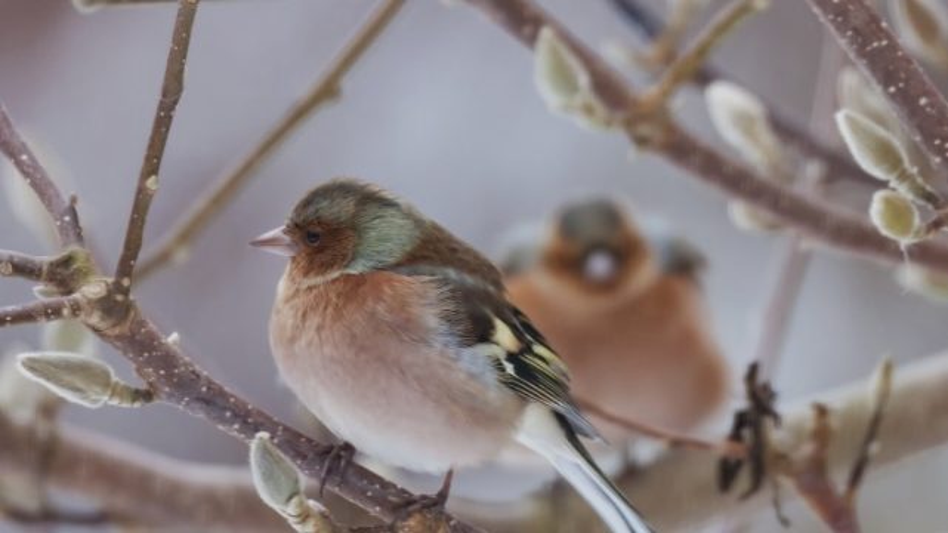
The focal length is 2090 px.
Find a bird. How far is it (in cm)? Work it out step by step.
Pixel: (621, 317)
Edges: (553, 216), (698, 424)
Span in pixels = sqrt((698 - 553)^2 + (424 - 216)^2) = 254 px
Real span ≈ 8.0 cm
Distance from the camera = focal length * real span / span in pixels = 2090 * 8.0 / 254 = 65.8 cm
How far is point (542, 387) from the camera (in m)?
0.392
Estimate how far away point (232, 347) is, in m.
0.864
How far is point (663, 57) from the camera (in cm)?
45.6
